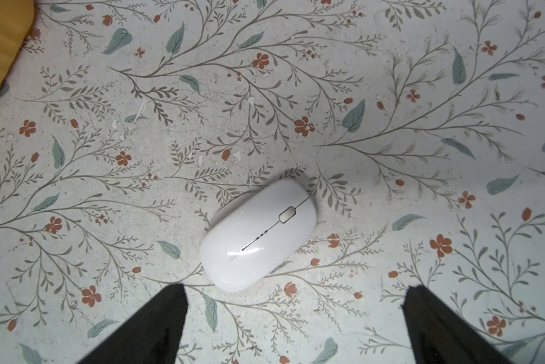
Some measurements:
| real length of the white mouse (cm) | 11 |
| the white mouse breadth (cm) | 6 |
